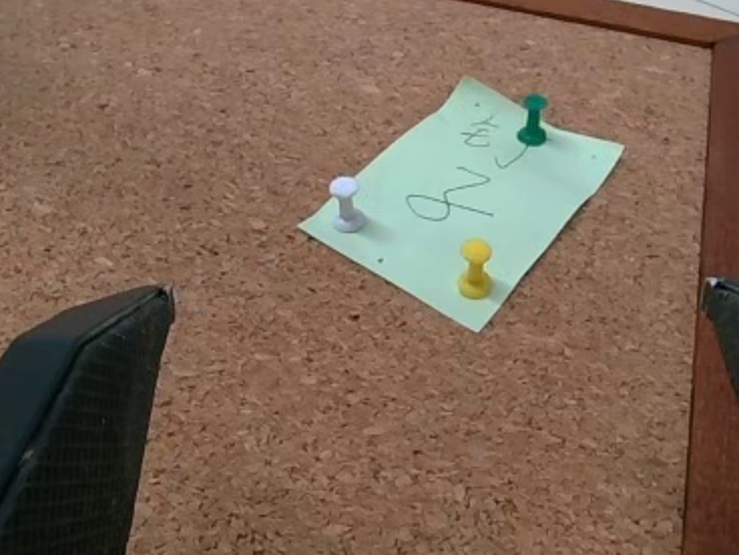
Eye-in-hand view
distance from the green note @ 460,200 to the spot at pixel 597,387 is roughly 6 centimetres
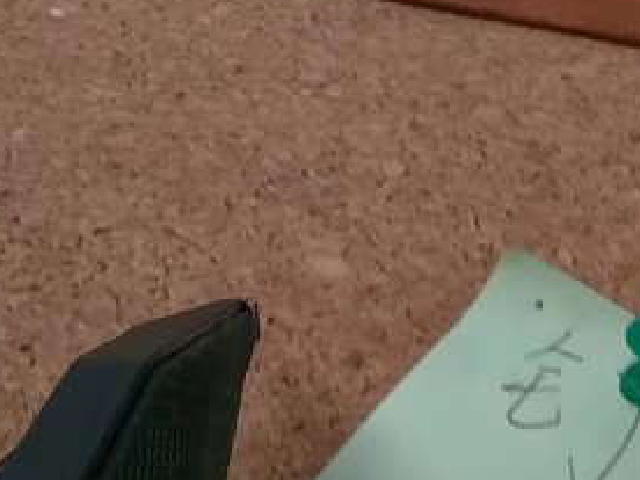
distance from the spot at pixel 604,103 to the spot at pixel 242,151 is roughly 6 centimetres
